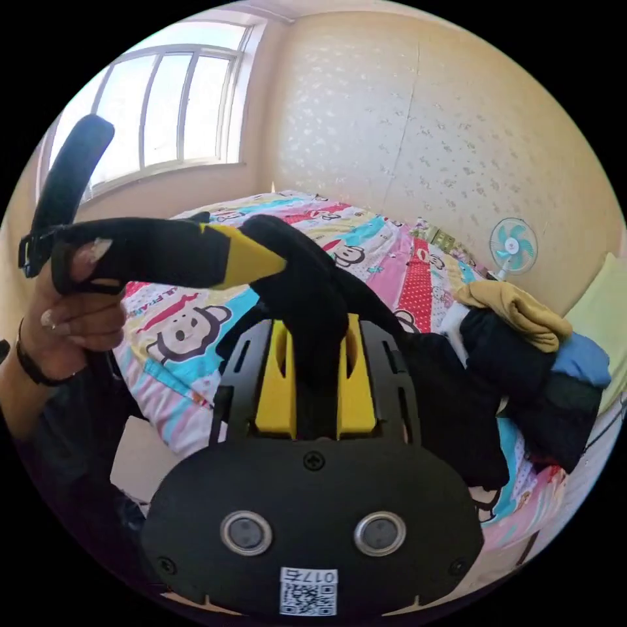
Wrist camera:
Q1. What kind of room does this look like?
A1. A bedroom

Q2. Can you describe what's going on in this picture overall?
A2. A fisheye view shows a black and yellow gripper device in front of a bed with a colorful cartoon-patterned cover, with a person's hand near a black strap on the left. Folded clothes in black, mustard and blue are piled on the right side of the bed, and a small teal and white fan stands behind them. A bright window and a pale patterned wall fill the background.

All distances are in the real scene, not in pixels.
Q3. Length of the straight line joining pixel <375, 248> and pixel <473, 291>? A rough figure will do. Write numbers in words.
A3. Four hundred sixty-nine millimetres

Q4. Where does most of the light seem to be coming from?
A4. Daylight from the window at upper left

